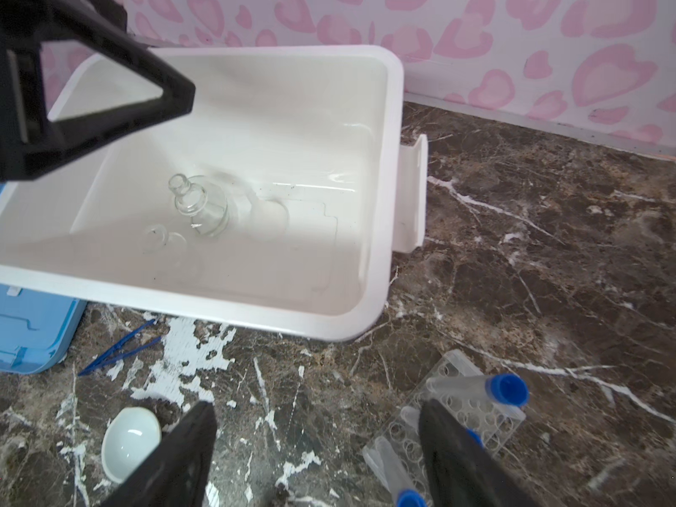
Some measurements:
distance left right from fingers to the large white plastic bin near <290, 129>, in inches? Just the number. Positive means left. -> +0.9
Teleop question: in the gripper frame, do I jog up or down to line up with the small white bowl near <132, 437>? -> down
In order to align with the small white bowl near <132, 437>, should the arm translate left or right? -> left
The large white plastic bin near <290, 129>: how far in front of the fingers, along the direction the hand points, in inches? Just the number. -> 11.5
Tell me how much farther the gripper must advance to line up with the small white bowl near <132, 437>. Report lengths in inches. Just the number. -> 5.2
